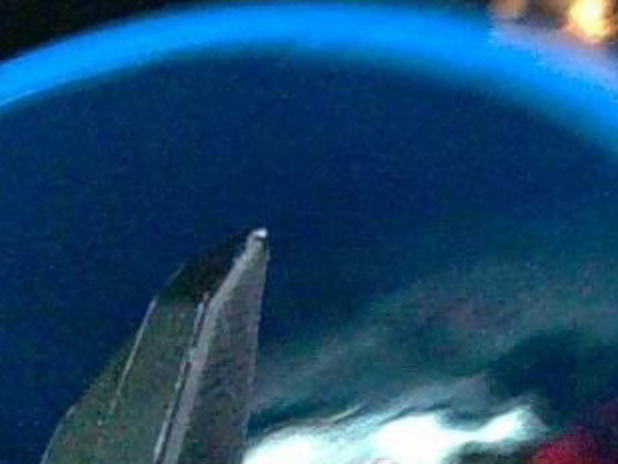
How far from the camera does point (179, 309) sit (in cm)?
9.1

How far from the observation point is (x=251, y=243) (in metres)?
0.11

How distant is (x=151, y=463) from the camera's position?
0.07 m

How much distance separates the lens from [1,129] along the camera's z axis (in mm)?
228

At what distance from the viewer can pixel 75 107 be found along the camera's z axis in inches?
9.04

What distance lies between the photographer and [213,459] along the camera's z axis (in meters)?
0.09
